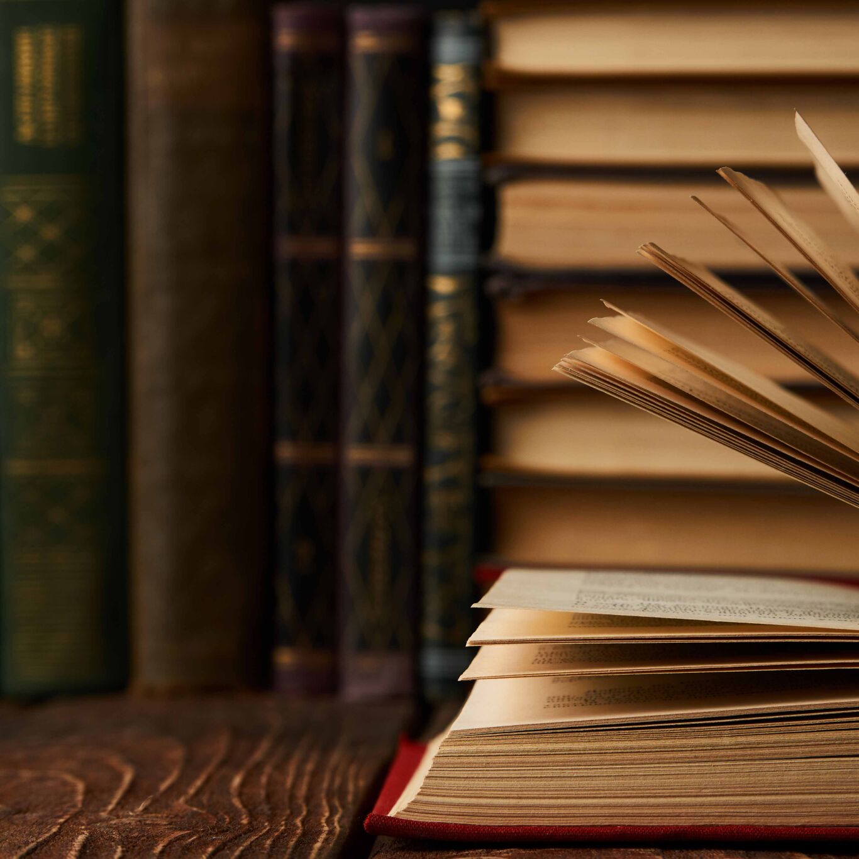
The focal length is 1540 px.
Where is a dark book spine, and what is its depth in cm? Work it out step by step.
Pixel: (382, 349)
Endpoints: (376, 695), (387, 9)
Size in the image = sqrt((387 - 376)^2 + (695 - 9)^2) = 686 px
Physical size ≈ 20.5 cm
Distance from the camera = focal length * physical size / size in the image = 1540 * 20.5 / 686 = 46.0 cm
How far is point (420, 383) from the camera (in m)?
0.464
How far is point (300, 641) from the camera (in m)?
0.464
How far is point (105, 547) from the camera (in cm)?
46.3
